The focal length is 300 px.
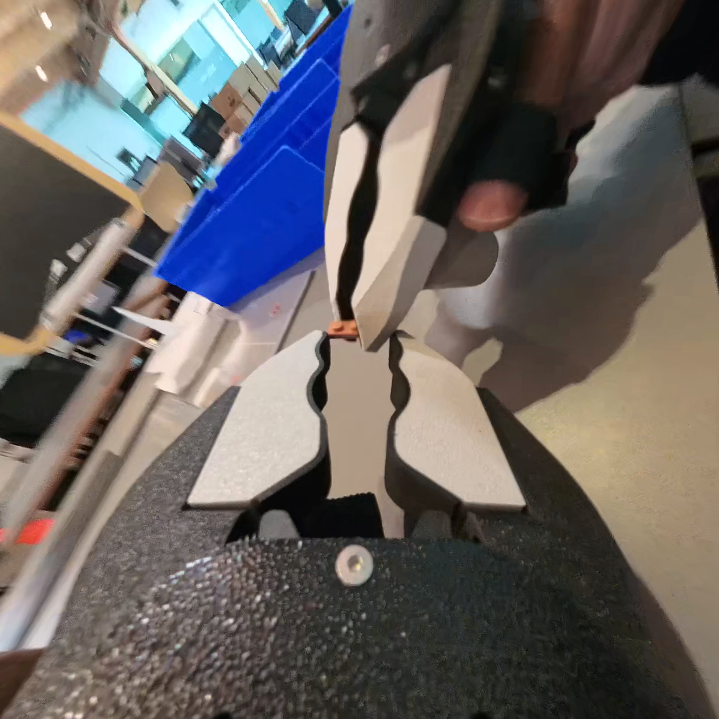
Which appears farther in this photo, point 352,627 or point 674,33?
point 674,33

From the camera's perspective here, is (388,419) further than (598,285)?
Yes

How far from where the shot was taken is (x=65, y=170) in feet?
1.635

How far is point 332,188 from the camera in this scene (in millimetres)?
141

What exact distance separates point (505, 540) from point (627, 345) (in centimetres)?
12.1

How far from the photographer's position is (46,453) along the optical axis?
4.980 ft

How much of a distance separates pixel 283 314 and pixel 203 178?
321.7 cm

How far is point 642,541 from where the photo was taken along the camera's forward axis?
0.102 m

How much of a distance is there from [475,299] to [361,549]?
0.172 meters

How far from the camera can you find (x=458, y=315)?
0.630 feet

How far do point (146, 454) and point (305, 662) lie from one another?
1.505 ft

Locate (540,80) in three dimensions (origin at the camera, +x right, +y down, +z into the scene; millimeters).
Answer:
(55, -84, 91)

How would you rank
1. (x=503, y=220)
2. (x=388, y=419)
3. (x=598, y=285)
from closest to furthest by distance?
(x=503, y=220) → (x=598, y=285) → (x=388, y=419)

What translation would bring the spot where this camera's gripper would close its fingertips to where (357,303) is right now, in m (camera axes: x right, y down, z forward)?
(0.000, -0.011, -0.026)

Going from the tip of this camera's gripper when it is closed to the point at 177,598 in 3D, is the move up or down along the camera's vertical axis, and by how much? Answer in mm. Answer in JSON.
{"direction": "down", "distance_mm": 47}

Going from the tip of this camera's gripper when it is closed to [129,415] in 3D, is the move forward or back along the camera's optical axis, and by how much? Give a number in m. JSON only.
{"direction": "forward", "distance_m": 0.383}

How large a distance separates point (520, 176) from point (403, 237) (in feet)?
0.135

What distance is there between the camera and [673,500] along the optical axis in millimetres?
102

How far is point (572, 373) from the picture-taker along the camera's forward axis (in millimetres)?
138

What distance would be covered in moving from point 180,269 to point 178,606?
0.441 meters

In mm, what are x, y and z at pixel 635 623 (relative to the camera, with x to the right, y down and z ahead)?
(42, 40, 46)

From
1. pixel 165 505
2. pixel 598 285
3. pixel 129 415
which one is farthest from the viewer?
pixel 129 415

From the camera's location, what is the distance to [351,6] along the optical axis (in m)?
0.594

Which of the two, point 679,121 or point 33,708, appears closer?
point 33,708

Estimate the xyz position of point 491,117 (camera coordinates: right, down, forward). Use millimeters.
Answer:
(37, -68, 85)

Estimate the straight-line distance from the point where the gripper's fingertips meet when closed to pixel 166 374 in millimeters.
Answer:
422

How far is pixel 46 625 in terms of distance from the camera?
13.43 inches
